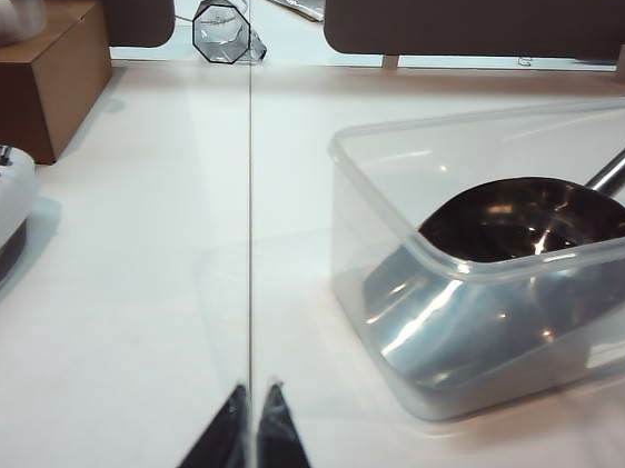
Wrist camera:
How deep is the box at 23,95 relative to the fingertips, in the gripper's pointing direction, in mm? 339 millimetres
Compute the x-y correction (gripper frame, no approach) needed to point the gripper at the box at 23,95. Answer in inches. Left 8.9 inches / down 1.8 inches
